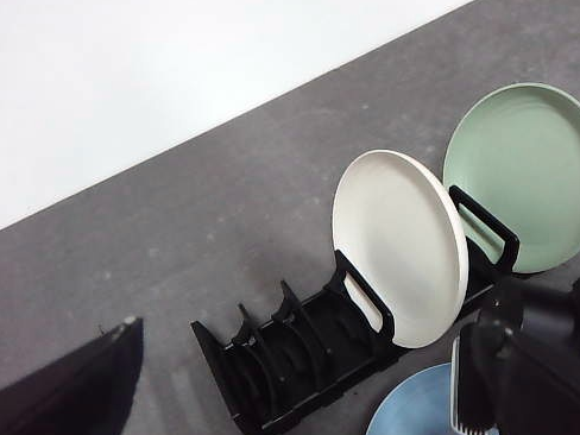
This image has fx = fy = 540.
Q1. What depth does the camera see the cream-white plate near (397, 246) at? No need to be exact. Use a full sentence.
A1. The cream-white plate near (397, 246) sits 55 centimetres from the camera.

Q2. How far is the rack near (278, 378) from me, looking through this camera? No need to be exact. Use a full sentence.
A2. Measured from the camera, the rack near (278, 378) is 55 centimetres away.

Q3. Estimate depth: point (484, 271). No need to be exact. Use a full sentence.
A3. From the viewpoint of this photo, point (484, 271) is 58 centimetres away.

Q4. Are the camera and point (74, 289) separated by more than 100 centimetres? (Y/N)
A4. N.

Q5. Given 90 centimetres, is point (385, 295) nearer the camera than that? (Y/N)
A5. Y.

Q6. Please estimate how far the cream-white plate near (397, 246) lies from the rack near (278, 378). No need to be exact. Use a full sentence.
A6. The real-world distance between the cream-white plate near (397, 246) and the rack near (278, 378) is approximately 18 centimetres.

